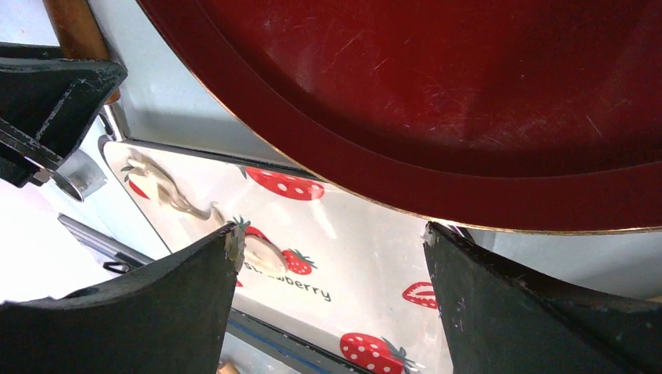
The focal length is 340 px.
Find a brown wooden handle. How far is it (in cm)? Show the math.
Position in the image: (79, 35)
Endpoints: (57, 37), (95, 22)
Size in the image = √((95 - 57)² + (37 - 22)²) = 41 px
Actual size ≈ 2.6 cm
Depth = focal length · actual size / size in the image = 340 · 2.6 / 41 = 21.6 cm
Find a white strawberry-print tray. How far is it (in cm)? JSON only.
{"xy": [350, 299], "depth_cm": 30.0}
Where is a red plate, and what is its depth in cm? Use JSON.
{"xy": [470, 109], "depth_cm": 13.9}
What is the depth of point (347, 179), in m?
0.173
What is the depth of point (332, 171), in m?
0.175
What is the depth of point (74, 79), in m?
0.212
